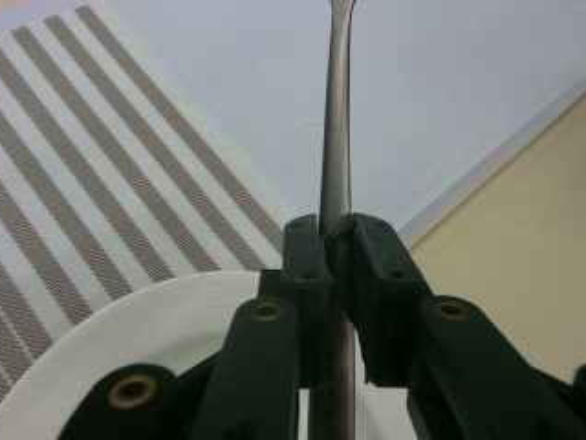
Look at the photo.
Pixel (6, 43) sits 28 cm from the camera.
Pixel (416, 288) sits 7 cm from the camera.
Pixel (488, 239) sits 28 cm from the camera.
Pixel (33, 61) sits 27 cm from the camera.
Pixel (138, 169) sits 26 cm from the camera.
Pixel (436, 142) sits 31 cm from the camera.
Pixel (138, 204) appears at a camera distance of 25 cm.
